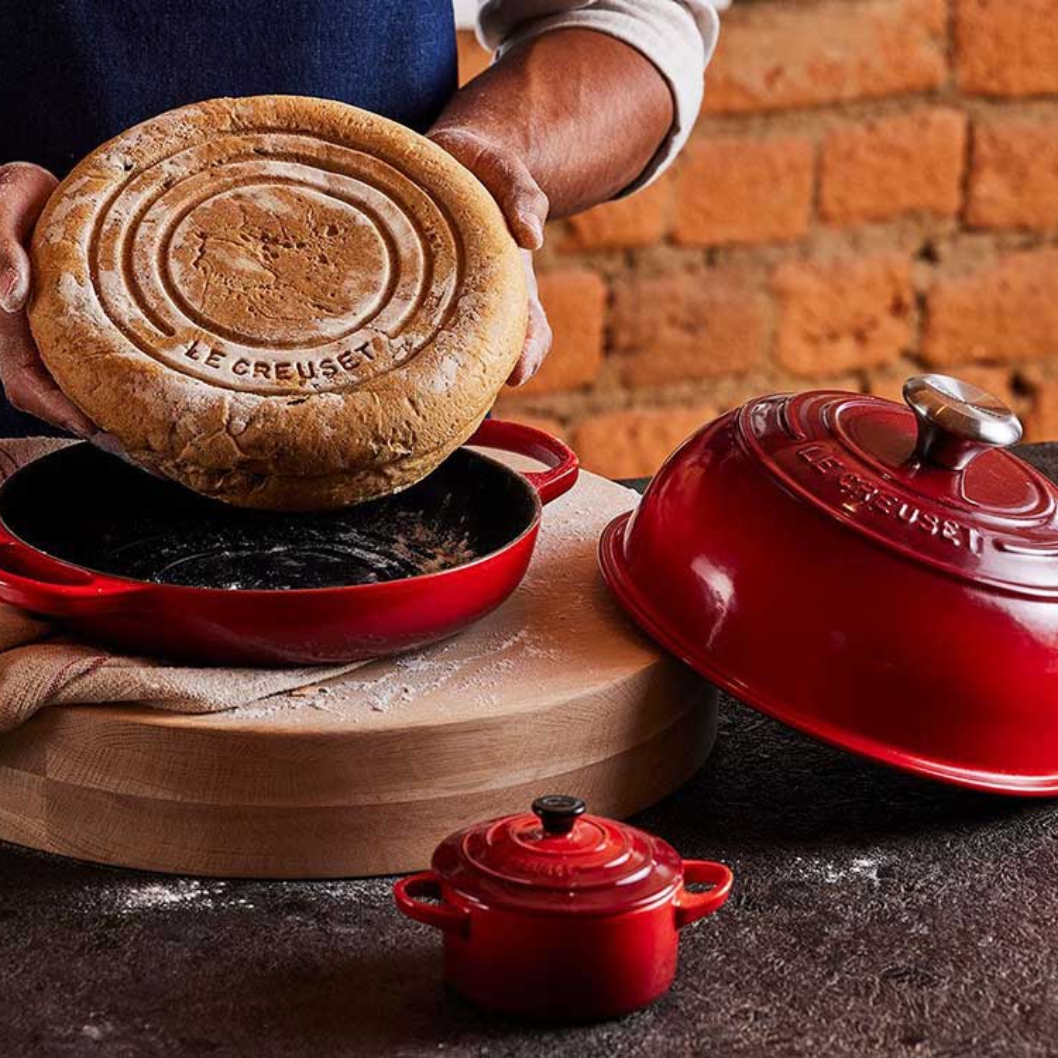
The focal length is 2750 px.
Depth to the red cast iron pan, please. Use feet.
4.8 ft
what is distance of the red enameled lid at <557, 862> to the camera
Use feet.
3.8 ft
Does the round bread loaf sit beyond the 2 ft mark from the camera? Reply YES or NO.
YES
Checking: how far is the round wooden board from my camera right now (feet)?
4.2 ft
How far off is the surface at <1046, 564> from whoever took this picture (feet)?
4.3 ft
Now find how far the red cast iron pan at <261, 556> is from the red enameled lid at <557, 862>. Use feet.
1.1 ft
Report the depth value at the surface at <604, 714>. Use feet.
4.4 ft
